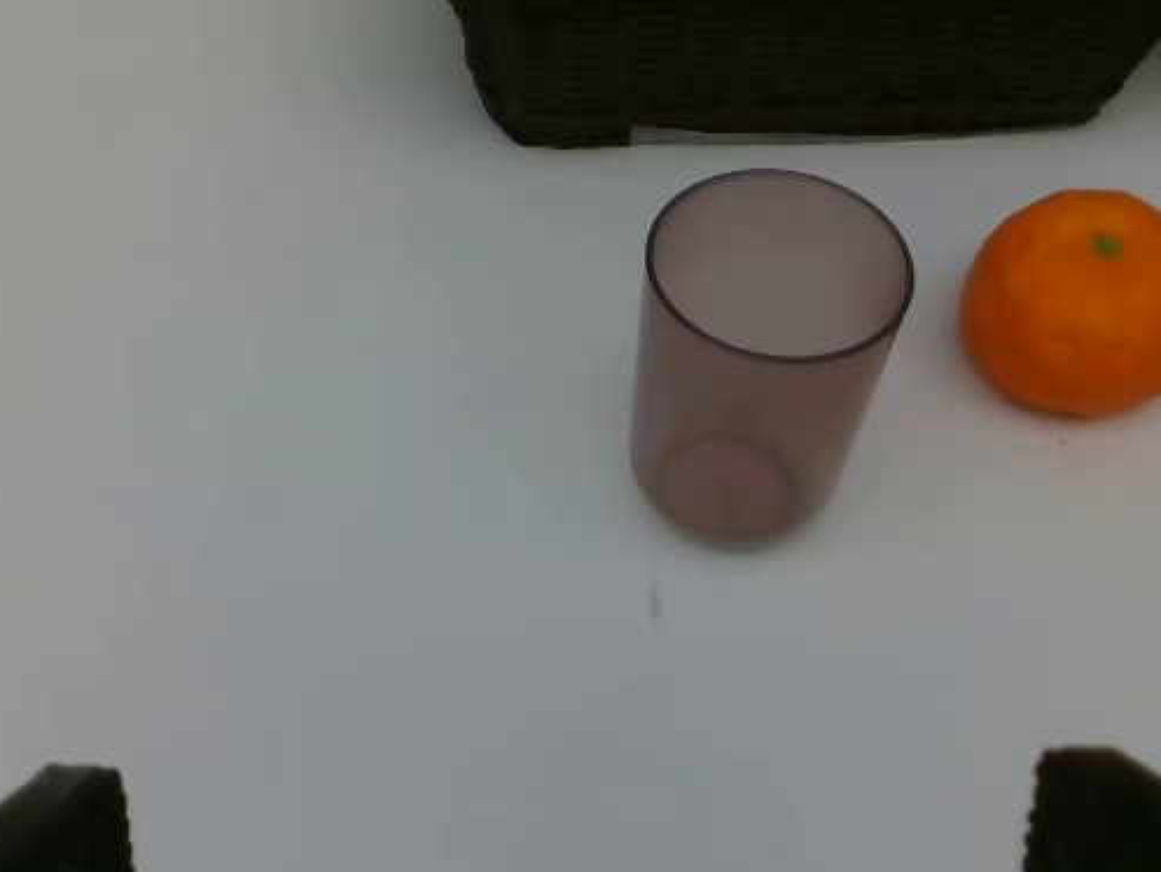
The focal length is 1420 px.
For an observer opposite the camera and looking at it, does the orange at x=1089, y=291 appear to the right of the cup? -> No.
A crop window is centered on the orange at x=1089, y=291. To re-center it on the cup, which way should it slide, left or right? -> Left.
